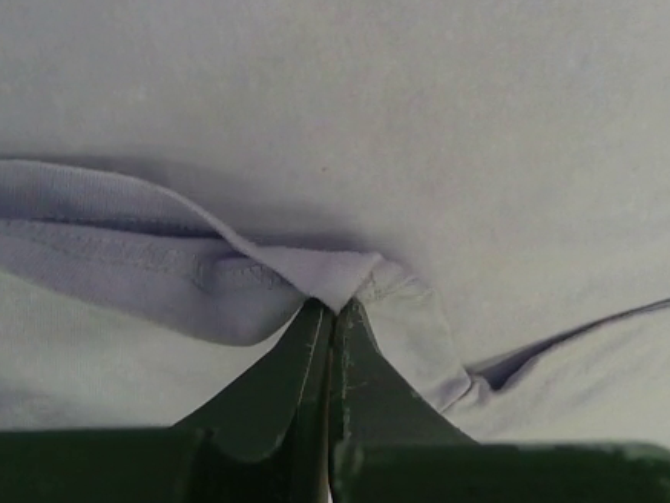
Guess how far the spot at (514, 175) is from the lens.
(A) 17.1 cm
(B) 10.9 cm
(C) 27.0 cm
(A) 17.1 cm
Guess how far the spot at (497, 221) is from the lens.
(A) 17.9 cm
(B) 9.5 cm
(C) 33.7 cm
(A) 17.9 cm
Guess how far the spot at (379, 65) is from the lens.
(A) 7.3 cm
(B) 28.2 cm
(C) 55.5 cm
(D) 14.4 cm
(D) 14.4 cm
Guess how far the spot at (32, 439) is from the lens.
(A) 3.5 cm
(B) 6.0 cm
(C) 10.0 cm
(A) 3.5 cm
